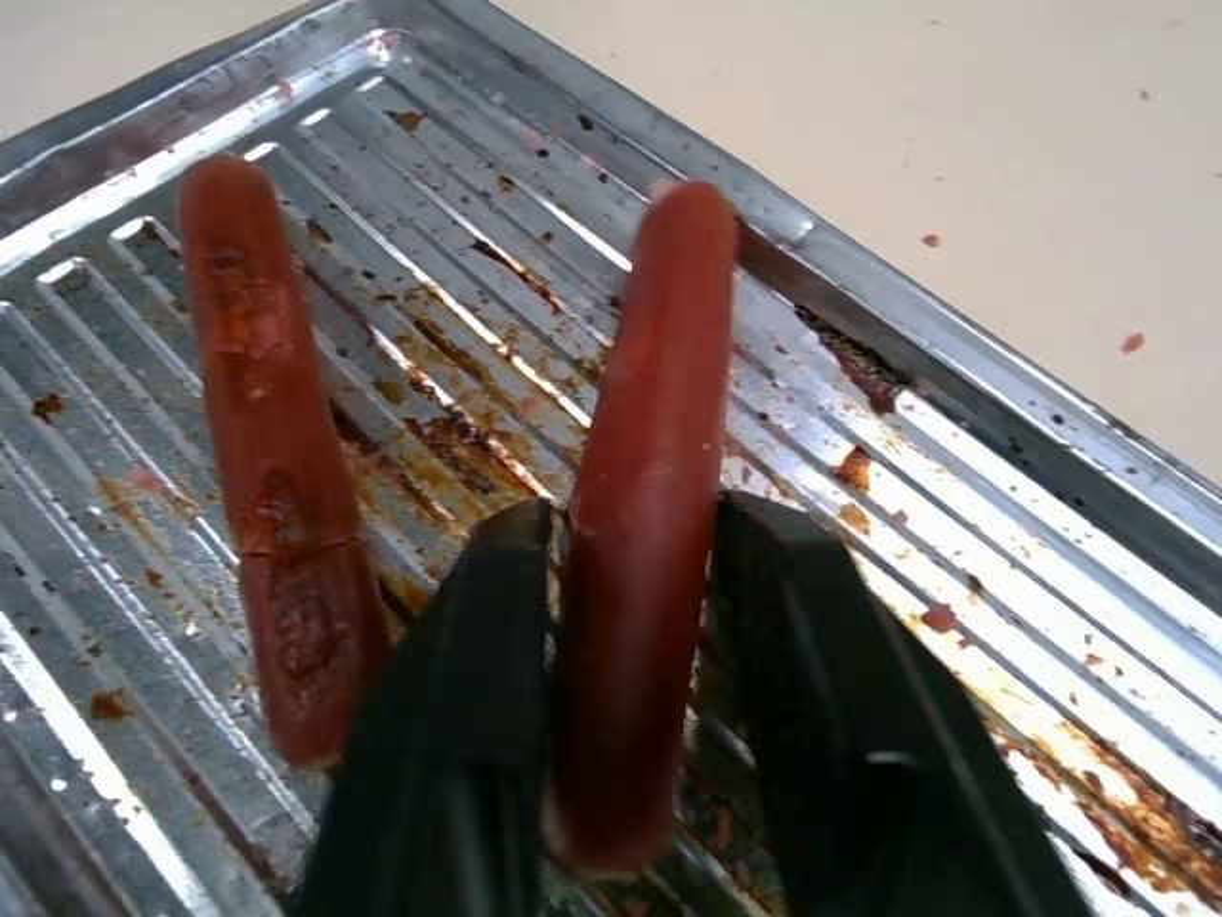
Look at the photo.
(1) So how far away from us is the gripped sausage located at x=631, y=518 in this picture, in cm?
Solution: 9.3 cm
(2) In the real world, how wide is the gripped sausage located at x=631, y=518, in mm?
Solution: 18 mm
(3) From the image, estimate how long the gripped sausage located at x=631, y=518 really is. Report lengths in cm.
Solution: 9.2 cm
